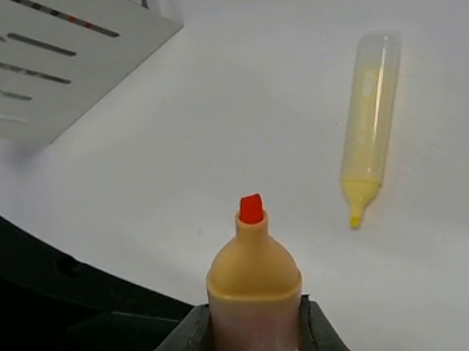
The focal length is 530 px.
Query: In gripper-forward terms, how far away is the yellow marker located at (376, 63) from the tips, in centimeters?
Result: approx. 17.3 cm
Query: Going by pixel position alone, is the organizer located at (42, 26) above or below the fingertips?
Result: above
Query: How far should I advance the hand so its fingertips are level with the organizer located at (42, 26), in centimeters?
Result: approx. 24.3 cm
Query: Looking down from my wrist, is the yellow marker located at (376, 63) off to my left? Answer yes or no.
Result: no
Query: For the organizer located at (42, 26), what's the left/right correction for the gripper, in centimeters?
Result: left 14.3 cm
